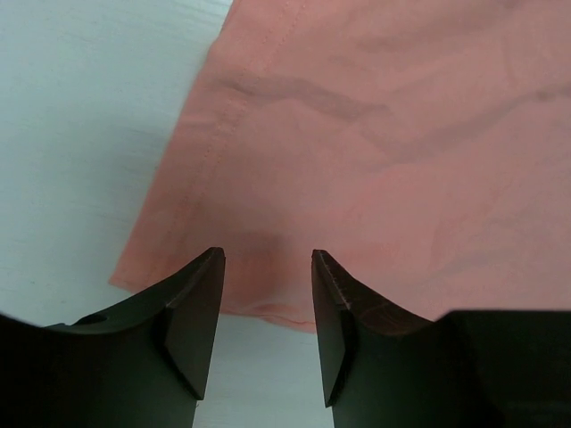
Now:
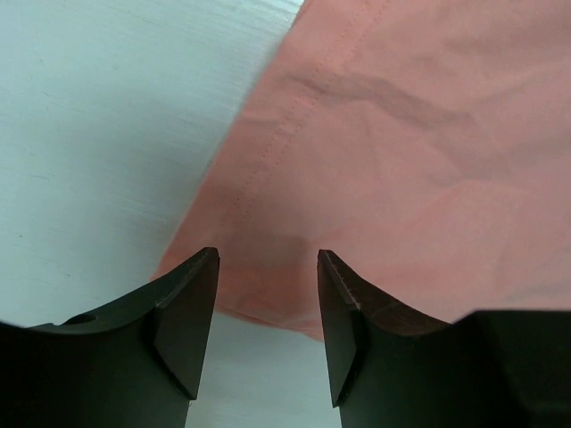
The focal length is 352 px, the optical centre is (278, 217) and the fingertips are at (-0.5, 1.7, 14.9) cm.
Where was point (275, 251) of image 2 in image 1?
[227, 243]
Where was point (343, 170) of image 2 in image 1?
[279, 164]
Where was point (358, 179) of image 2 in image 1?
[294, 171]
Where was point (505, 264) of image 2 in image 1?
[439, 239]
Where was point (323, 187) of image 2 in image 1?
[263, 181]
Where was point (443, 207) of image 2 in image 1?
[377, 190]
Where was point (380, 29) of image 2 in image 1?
[297, 35]
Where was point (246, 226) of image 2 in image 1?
[196, 222]
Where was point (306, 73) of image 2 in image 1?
[233, 78]
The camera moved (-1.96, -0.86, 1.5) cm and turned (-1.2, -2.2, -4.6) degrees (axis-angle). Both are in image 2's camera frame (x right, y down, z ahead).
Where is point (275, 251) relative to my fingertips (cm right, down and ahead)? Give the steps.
Match in image 1: (227, 243)
Lens distortion: small
Corrected for the turn = (227, 243) rotated by (1.2, 2.2, 4.6) degrees = (239, 232)
Shift in x = 239 - 275 = -36 px
Pixels from centre = 239 - 278 = -39 px
Depth = (focal length * move right - pixels from centre * move ahead) / shift = (352 * (-1.96) - (-39) * 1.5) / (-36) = (-689.92 - (-58.5)) / (-36) = -631.42 / (-36) = 17.5 cm
Right of the camera = (x - centre x) * depth / focal length = (275 - 278) * 17.5 / 352 = -0.1 cm
Down from the camera = (y - centre y) * depth / focal length = (251 - 217) * 17.5 / 352 = 1.7 cm
From the fingertips = (right, down, depth) - fingertips = (-0.1, 1.7, 17.5) - (-0.5, 1.7, 14.9) = (0.4, 0.0, 2.6) cm
If I closed now, would that point be between the fingertips? no
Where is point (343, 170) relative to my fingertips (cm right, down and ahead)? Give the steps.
Match in image 1: (279, 164)
Lens distortion: small
Corrected for the turn = (279, 164) rotated by (1.2, 2.2, 4.6) degrees = (297, 157)
Shift in x = 297 - 343 = -46 px
Pixels from centre = 297 - 278 = 19 px
Depth = (focal length * move right - pixels from centre * move ahead) / shift = (352 * (-1.96) - 19 * 1.5) / (-46) = (-689.92 - 28.5) / (-46) = -718.42 / (-46) = 15.6 cm
Right of the camera = (x - centre x) * depth / focal length = (343 - 278) * 15.6 / 352 = 2.9 cm
Down from the camera = (y - centre y) * depth / focal length = (170 - 217) * 15.6 / 352 = -2.1 cm
From the fingertips = (right, down, depth) - fingertips = (2.9, -2.1, 15.6) - (-0.5, 1.7, 14.9) = (3.4, -3.8, 0.7) cm
If I closed now, would that point be between the fingertips? no
